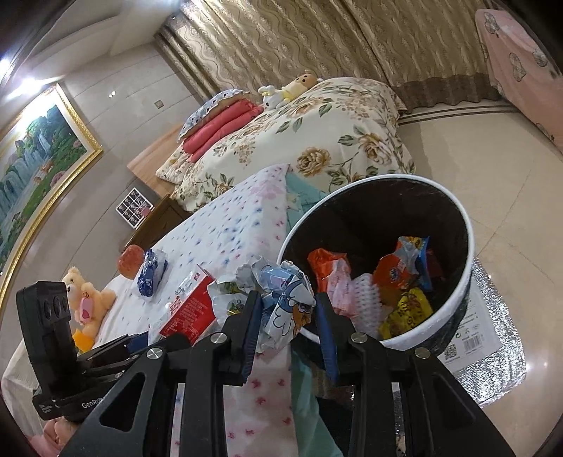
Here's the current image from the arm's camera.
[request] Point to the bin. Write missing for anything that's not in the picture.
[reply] x=454, y=211
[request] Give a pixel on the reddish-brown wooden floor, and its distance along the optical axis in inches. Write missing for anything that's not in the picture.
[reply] missing
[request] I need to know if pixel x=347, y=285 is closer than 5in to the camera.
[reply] Nope
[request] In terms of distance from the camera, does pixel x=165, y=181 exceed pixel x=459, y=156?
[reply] Yep
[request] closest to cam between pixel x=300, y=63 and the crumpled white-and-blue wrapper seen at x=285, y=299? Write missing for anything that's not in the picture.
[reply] The crumpled white-and-blue wrapper seen at x=285, y=299
